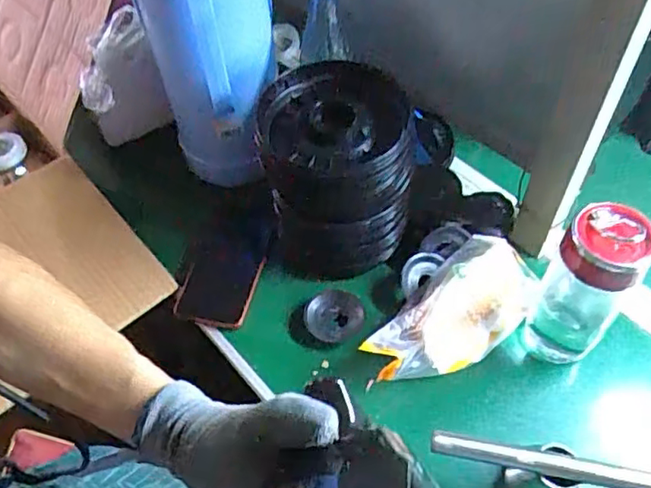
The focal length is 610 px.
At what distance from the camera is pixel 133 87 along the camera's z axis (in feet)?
2.219

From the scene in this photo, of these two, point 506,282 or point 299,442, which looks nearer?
point 299,442

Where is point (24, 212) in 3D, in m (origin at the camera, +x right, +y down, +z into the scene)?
(-0.342, -0.035, 0.686)

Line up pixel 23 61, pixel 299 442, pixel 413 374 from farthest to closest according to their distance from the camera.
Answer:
pixel 23 61 > pixel 413 374 > pixel 299 442

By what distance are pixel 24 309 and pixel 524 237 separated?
50.9cm

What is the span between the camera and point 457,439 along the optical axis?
1.591ft

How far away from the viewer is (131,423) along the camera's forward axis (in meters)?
0.372

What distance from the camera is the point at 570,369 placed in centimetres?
59.0

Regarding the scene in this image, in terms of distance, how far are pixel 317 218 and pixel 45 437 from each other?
0.349 meters

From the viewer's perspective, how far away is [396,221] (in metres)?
0.643

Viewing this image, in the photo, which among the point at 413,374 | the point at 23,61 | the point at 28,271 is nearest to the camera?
the point at 28,271

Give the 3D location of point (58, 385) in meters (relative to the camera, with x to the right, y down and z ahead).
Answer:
(-0.168, 0.089, 0.379)

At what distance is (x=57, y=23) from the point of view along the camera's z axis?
0.671 metres

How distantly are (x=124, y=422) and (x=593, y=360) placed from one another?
441 millimetres

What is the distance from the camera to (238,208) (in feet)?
2.146

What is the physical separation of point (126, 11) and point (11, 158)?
0.232 metres

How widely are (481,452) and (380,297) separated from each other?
0.763ft

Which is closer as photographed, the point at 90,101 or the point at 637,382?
the point at 637,382

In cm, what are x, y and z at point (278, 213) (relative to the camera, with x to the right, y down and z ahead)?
(-4.9, -3.1, 62.4)

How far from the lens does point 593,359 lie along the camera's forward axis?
1.935 feet

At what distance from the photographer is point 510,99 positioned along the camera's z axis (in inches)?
26.55

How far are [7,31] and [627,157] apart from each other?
2.660 ft

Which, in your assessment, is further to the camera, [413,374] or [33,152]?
[33,152]
